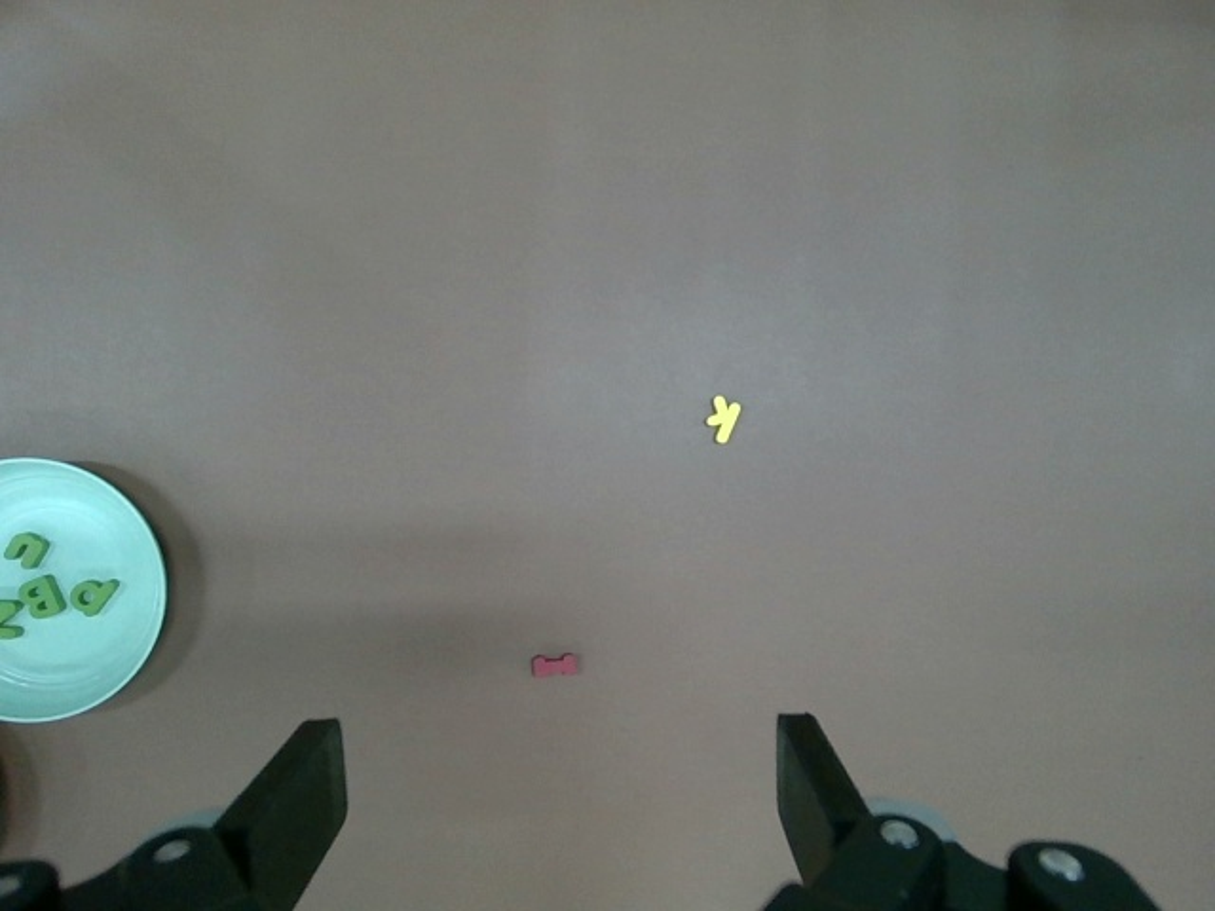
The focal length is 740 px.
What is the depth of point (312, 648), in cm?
57.7
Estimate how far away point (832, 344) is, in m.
0.586
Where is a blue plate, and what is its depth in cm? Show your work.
Pixel: (86, 636)
Edge pixels: (83, 471), (83, 710)
Apparent span = 710 − 471 = 239 px
True span ≈ 17.9 cm
Depth = focal length × true span / apparent span = 740 × 17.9 / 239 = 55.4 cm
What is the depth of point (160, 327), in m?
0.564
